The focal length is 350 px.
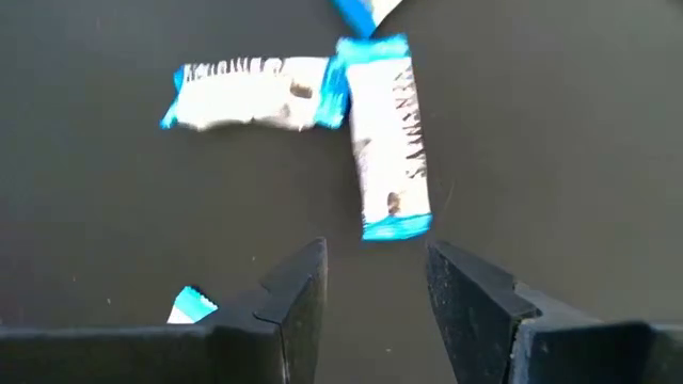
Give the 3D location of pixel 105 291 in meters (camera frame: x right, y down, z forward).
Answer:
(-0.147, 0.060, 0.206)

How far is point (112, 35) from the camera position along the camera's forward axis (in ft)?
0.592

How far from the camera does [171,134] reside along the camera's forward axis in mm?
186

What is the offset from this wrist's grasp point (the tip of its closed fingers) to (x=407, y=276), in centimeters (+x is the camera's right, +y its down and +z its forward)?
(2.1, 2.7, 7.5)

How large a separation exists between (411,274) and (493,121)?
8.8cm

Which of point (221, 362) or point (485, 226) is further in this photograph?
point (485, 226)

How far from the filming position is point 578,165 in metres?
0.165

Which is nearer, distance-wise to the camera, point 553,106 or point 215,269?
point 553,106

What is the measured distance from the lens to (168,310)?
0.204 m

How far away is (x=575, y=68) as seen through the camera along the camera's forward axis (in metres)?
0.159

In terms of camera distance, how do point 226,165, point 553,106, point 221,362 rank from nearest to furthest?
point 221,362 < point 553,106 < point 226,165

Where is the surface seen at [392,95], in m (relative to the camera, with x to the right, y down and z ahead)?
(0.020, -0.044, 0.156)

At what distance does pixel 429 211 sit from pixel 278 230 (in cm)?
8.1

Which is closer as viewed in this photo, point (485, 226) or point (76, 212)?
point (485, 226)

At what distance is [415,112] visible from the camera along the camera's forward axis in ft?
0.525

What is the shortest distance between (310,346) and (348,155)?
111 millimetres

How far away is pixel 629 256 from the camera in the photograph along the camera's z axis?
169mm

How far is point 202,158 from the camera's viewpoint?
0.611 ft

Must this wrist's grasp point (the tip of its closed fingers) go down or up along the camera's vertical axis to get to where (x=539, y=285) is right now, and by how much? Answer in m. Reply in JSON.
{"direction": "down", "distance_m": 0.029}

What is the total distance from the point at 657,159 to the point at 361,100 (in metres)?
0.142

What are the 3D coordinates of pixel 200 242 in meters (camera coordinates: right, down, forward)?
(-0.084, 0.028, 0.194)

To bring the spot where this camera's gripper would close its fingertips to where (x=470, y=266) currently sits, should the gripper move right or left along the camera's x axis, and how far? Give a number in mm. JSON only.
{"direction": "right", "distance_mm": 18}

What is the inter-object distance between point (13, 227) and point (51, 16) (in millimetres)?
125

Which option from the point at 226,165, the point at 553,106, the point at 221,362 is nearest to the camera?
the point at 221,362

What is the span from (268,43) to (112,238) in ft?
0.472

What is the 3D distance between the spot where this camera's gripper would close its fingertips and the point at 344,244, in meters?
0.078

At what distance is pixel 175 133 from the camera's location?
185mm
